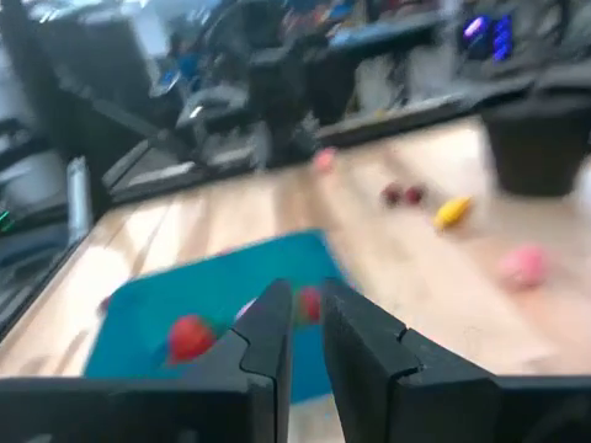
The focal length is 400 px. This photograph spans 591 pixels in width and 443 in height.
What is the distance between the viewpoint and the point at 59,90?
24.97 inches

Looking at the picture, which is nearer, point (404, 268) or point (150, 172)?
point (404, 268)

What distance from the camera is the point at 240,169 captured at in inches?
28.95

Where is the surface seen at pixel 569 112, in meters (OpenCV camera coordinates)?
(0.250, -0.100, 0.382)

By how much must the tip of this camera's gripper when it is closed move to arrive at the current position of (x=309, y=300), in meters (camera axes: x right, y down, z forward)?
(0.008, 0.046, 0.216)

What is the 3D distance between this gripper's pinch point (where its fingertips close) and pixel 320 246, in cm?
24.2

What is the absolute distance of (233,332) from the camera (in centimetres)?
7.2

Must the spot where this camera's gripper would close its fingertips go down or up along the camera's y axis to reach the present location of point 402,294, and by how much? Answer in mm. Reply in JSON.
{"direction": "down", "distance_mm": 45}

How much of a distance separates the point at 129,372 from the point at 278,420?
28.3 centimetres

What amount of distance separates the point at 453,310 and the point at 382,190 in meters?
0.25

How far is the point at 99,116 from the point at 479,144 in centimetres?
62.0

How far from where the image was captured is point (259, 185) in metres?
0.67

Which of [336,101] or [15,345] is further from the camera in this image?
[336,101]

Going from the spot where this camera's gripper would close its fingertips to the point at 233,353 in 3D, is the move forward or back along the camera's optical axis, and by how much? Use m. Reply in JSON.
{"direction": "back", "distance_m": 0.046}

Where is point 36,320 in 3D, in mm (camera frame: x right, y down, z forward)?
(-301, 115, 440)

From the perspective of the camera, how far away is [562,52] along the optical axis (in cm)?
396.7

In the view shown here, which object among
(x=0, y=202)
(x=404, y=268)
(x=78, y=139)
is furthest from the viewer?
(x=0, y=202)

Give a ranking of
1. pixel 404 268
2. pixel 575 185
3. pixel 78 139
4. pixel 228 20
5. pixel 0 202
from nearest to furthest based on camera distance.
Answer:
pixel 404 268
pixel 575 185
pixel 228 20
pixel 78 139
pixel 0 202

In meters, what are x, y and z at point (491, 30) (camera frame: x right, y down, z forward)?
(1.917, -1.878, 4.039)

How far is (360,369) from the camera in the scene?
0.07m

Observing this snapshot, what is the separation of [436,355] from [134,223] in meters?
0.65

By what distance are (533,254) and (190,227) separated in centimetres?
43.1

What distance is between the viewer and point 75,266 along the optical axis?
547mm

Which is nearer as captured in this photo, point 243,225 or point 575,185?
point 575,185

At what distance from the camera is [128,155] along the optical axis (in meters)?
0.71

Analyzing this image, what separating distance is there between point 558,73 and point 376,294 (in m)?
4.20

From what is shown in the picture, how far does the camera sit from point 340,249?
440mm
